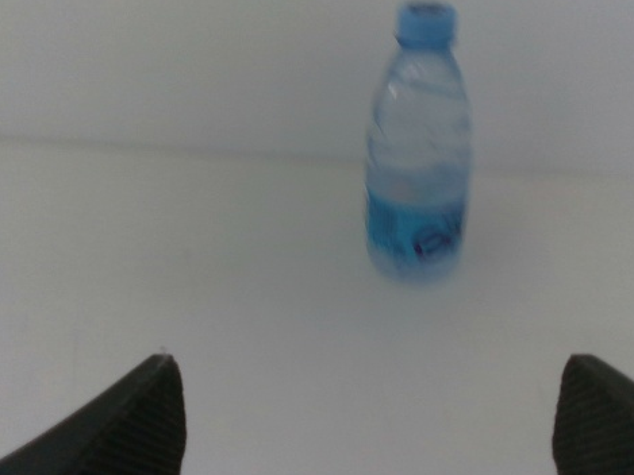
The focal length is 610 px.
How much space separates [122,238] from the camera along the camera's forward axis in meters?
0.452

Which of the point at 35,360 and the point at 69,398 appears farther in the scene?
the point at 35,360

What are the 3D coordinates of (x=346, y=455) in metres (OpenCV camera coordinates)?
(0.015, 0.107, 0.298)

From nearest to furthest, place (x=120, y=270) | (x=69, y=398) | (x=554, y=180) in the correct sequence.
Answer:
1. (x=69, y=398)
2. (x=120, y=270)
3. (x=554, y=180)

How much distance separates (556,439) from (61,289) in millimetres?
358

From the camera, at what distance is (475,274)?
16.20 inches

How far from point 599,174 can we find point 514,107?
9.9cm

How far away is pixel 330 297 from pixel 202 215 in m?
0.140

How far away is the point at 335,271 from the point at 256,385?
10.9 cm

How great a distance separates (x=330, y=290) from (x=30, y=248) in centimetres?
21.9

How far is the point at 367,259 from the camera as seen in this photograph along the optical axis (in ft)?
1.399

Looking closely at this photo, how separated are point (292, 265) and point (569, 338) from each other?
0.183 m

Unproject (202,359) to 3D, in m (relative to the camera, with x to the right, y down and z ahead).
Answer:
(-0.066, 0.070, 0.352)

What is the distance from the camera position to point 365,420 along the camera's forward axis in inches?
12.40

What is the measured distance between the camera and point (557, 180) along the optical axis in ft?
1.679

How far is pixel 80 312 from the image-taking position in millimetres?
387

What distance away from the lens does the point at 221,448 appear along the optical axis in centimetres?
30.2

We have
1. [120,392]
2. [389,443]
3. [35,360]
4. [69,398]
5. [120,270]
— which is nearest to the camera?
[120,392]

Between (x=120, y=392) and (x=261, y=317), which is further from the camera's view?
(x=261, y=317)

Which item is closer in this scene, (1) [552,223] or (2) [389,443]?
(2) [389,443]

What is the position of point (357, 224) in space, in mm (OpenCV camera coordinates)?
(31, -10, 463)

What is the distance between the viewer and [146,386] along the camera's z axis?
0.332 ft

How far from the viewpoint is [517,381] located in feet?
1.097
